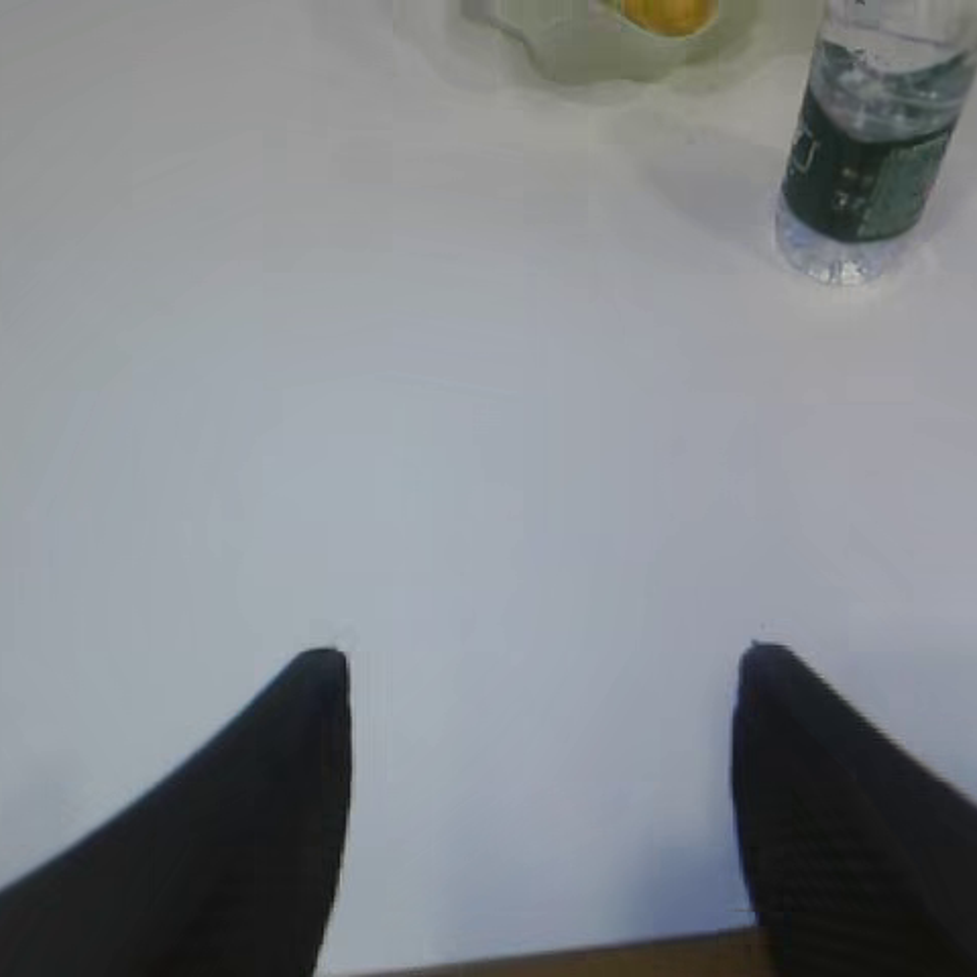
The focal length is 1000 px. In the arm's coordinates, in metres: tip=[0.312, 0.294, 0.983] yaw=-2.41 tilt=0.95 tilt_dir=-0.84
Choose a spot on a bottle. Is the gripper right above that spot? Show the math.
Bottle: at (892, 76)
Spot straight below the gripper: (529, 957)
Offset right in the picture ≈ 0.123 m
Offset up in the picture ≈ 0.262 m
Picture right, in the arm's axes = (cos(yaw), sin(yaw)) = (cos(-2.41), sin(-2.41)) = (-0.744, -0.668)
Picture up, in the arm's axes = (-sin(yaw), cos(yaw)) = (0.668, -0.744)
Move = offset right × picture right + offset up × picture up = 0.123 × (-0.744, -0.668) + 0.262 × (0.668, -0.744) = (0.084, -0.277) m
Target = tip + move = (0.312, 0.294) + (0.084, -0.277) = (0.396, 0.017) m
Length of the move = √(0.084² + (-0.277)²) = 0.289 m
Lined up (within 0.02 m)? 0.289 ≥ 0.02, so no
